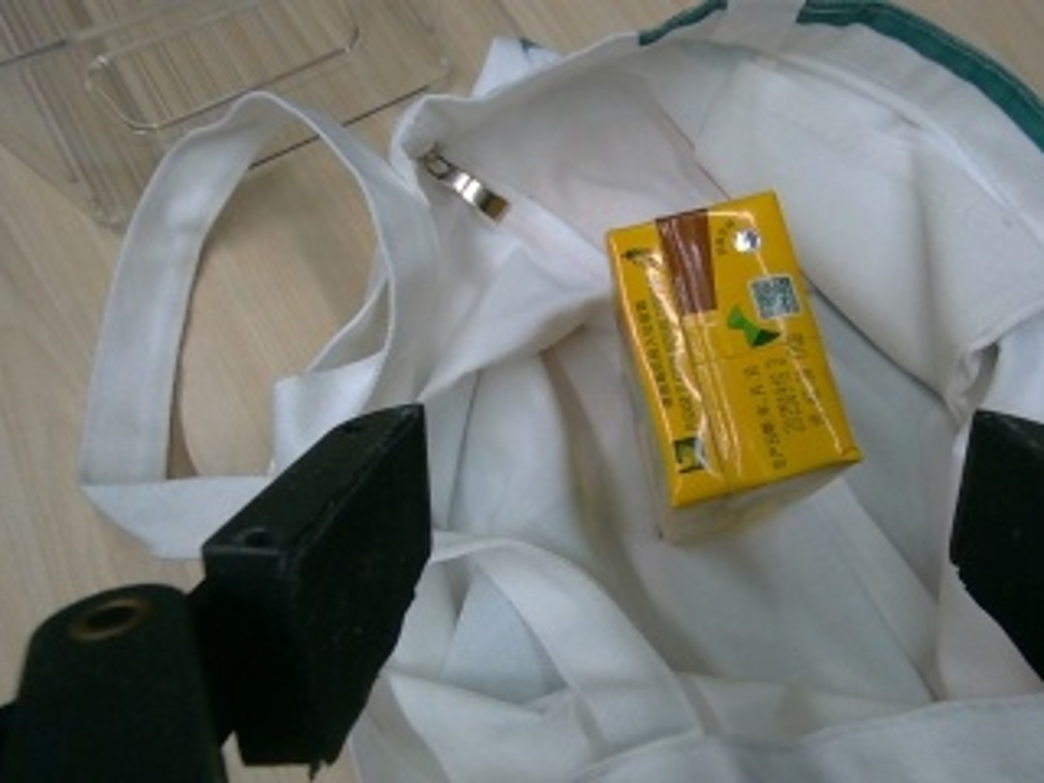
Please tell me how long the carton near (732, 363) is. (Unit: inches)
I make the carton near (732, 363) about 2.4 in.
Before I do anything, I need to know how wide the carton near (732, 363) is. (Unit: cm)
3.9 cm or so.
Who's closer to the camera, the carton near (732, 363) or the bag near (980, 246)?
It's the carton.
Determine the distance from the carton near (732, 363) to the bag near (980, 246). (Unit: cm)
I get 11.9 cm.
